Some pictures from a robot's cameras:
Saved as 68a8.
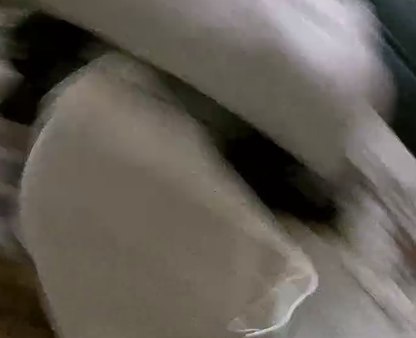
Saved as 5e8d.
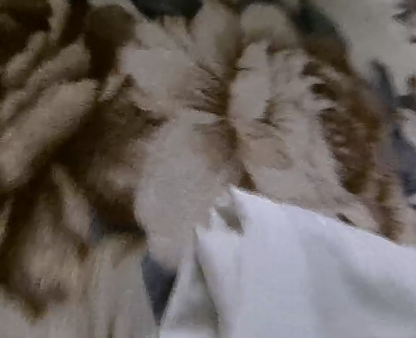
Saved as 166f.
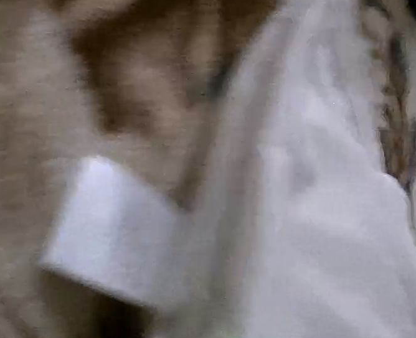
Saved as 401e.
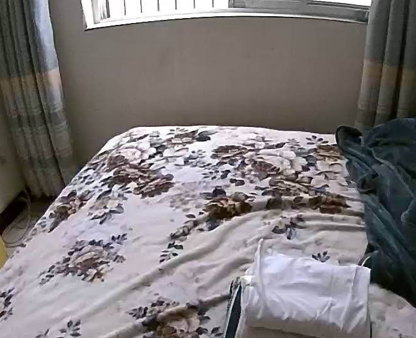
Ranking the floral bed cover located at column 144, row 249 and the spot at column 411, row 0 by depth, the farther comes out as the spot at column 411, row 0.
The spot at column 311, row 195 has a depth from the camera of 1.156 m.
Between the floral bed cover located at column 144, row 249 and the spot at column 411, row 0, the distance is 1.389 m.
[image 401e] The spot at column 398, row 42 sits 1.406 m from the camera.
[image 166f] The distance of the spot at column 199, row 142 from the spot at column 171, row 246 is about 0.028 m.
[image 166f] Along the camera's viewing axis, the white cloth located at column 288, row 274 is 0.093 m out.
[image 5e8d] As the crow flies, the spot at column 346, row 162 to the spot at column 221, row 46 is 0.096 m.
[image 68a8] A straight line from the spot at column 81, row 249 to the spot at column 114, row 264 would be 0.019 m long.
